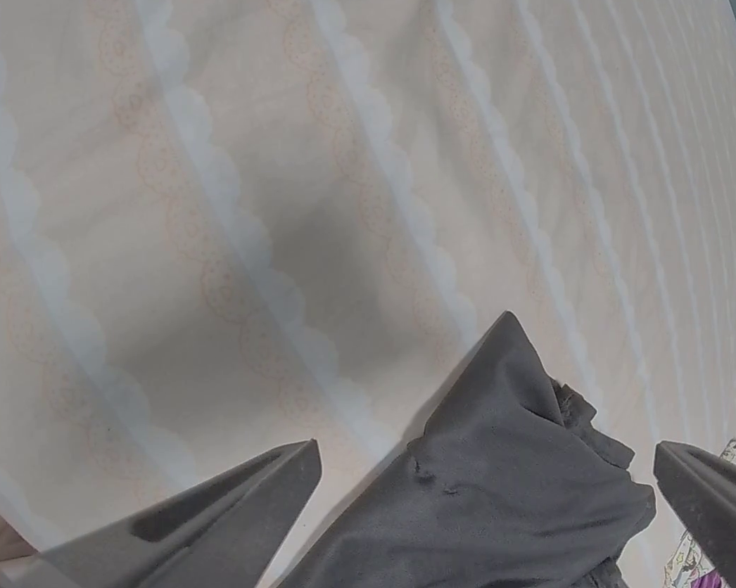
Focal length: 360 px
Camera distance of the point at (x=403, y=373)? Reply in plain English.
The distance from the camera to the point at (x=403, y=373) is 185 millimetres.
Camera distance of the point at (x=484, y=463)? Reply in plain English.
The distance from the camera to the point at (x=484, y=463) is 186 millimetres.
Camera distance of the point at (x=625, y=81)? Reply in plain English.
The distance from the camera to the point at (x=625, y=81) is 250 millimetres.
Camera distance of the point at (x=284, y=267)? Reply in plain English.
The distance from the camera to the point at (x=284, y=267) is 160 millimetres.
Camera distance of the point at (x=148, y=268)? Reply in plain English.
The distance from the camera to the point at (x=148, y=268) is 139 millimetres.
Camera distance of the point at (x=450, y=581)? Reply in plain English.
The distance from the camera to the point at (x=450, y=581) is 183 millimetres.
